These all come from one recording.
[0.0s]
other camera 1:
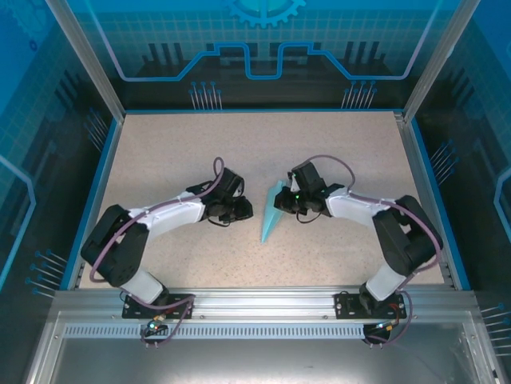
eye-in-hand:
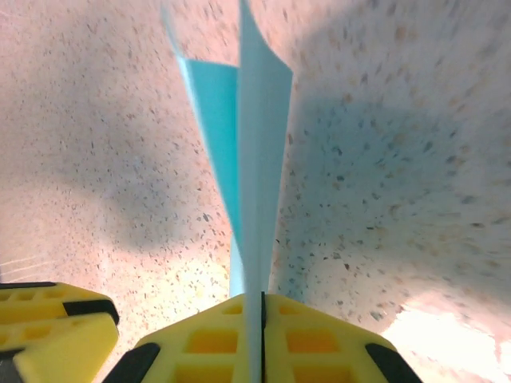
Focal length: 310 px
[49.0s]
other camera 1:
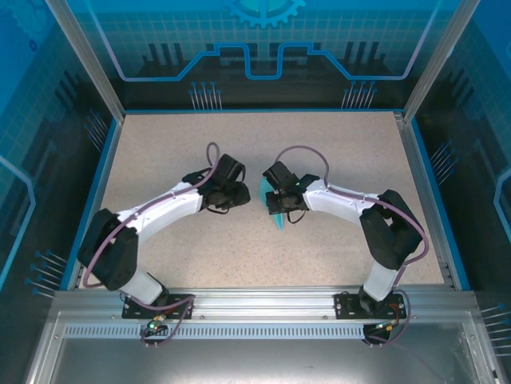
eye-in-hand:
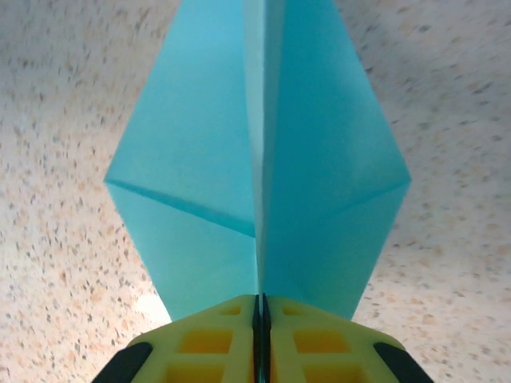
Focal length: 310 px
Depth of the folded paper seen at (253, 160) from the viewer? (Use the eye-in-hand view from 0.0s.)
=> ~4.5 inches
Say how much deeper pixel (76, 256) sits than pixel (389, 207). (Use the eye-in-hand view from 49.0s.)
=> ~2.8 inches
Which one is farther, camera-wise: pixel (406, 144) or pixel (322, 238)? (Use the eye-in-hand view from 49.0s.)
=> pixel (406, 144)
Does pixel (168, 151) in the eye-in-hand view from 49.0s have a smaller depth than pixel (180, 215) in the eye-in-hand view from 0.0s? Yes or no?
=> yes
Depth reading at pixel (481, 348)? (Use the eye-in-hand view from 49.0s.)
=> ~5.1 inches
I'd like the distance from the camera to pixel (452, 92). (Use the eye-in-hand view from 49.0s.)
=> ~4.9 inches
